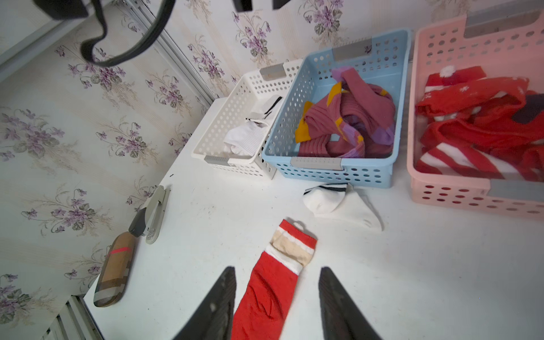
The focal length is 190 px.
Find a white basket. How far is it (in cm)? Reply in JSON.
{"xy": [254, 90], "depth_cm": 60.4}
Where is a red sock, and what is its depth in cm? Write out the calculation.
Location: (265, 303)
Edges: (250, 276), (293, 294)
Span in pixels = sqrt((293 - 250)^2 + (294 - 276)^2) = 47 px
True span ≈ 7.4 cm
Distance from the camera = focal length * true span / span in pixels = 190 * 7.4 / 47 = 29.9 cm
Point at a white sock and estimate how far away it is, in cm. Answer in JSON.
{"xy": [350, 210], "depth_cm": 29.0}
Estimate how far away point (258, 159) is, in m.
0.36
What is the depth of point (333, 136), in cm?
39.8
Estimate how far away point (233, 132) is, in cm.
45.3
